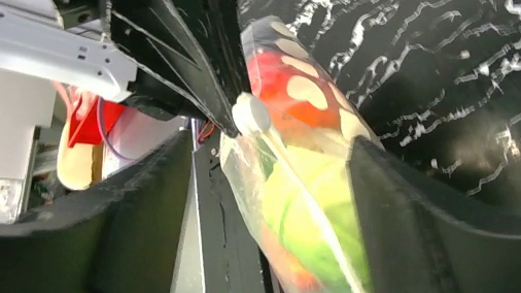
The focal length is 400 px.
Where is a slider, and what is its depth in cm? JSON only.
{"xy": [251, 114], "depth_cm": 17.4}
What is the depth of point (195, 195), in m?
0.603
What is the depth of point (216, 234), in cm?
53.5
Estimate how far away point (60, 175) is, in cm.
148.6
